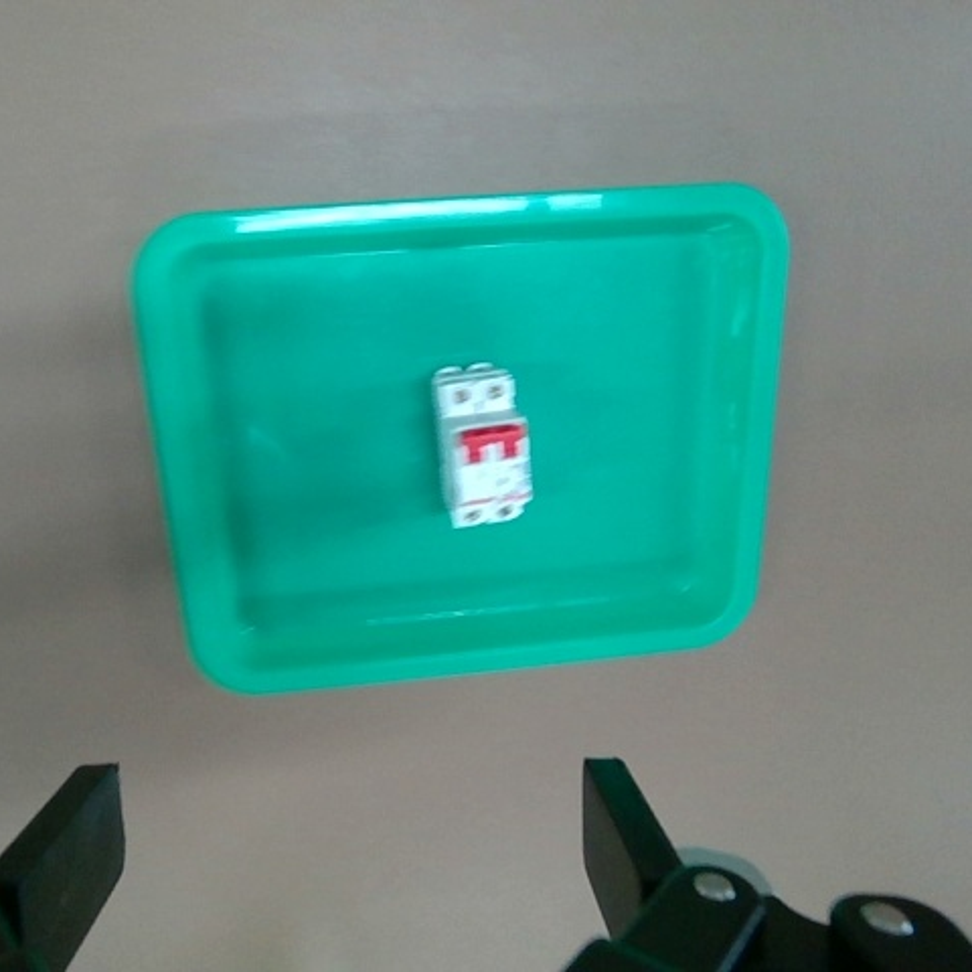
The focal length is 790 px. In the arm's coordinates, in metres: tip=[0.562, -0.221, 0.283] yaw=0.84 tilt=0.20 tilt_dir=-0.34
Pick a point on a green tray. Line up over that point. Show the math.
Green tray: pixel (298, 329)
Where the gripper would land: (337, 442)
Error right in the image: about -0.019 m
Error up in the image: about 0.063 m
Image right, in the arm's axes = (cos(yaw), sin(yaw)) = (cos(0.84), sin(0.84)) = (0.667, 0.745)
Image up, in the arm's axes = (-sin(yaw), cos(yaw)) = (-0.745, 0.667)
Move = error right * image right + error up * image up = -0.019 * (0.667, 0.745) + 0.063 * (-0.745, 0.667) = (-0.060, 0.028) m
Target = tip + move = (0.562, -0.221) + (-0.060, 0.028) = (0.502, -0.193) m
Length of the move = sqrt((-0.060)^2 + 0.028^2) = 0.066 m
Lined up to begin with (within 0.02 m)? 0.066 >= 0.02, so no
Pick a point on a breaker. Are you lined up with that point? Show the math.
Breaker: pixel (482, 430)
Where the gripper would land: (337, 442)
Error right in the image: about 0.069 m
Error up in the image: about 0.020 m
Image right, in the arm's axes = (cos(yaw), sin(yaw)) = (cos(0.84), sin(0.84)) = (0.667, 0.745)
Image up, in the arm's axes = (-sin(yaw), cos(yaw)) = (-0.745, 0.667)
Move = error right * image right + error up * image up = 0.069 * (0.667, 0.745) + 0.020 * (-0.745, 0.667) = (0.031, 0.065) m
Target = tip + move = (0.562, -0.221) + (0.031, 0.065) = (0.593, -0.156) m
Length of the move = sqrt(0.031^2 + 0.065^2) = 0.072 m
Lined up (within 0.02 m)? 0.072 >= 0.02, so no
